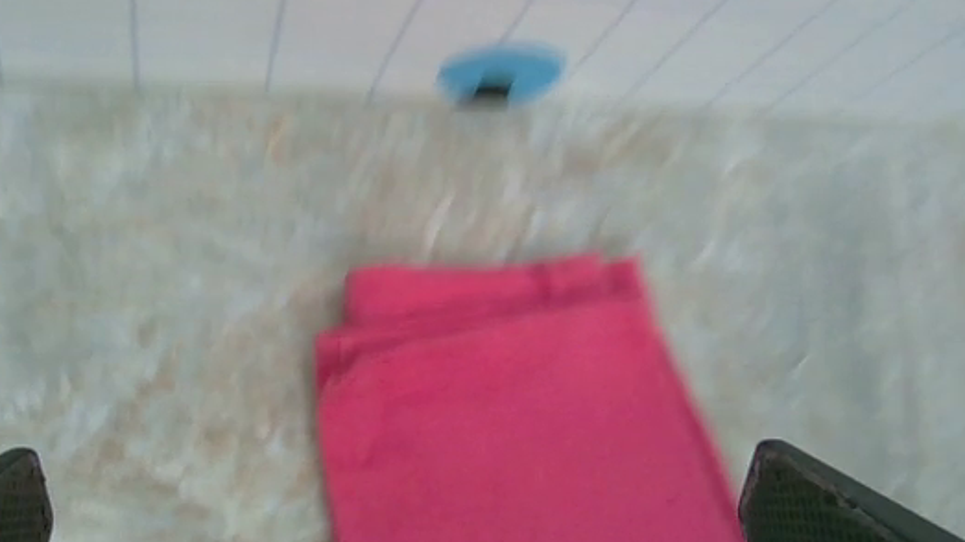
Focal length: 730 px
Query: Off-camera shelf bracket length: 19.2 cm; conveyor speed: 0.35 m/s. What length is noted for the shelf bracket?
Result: 19.2 cm
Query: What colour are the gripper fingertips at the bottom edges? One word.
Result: Black
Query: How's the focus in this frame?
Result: The image is soft and blurry overall.
Query: From the wrist camera view, is the spot near (534,471) on the gripper's left side? Write 1 for yes and 0 for no.
Result: 0
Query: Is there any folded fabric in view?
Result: Yes, there is.
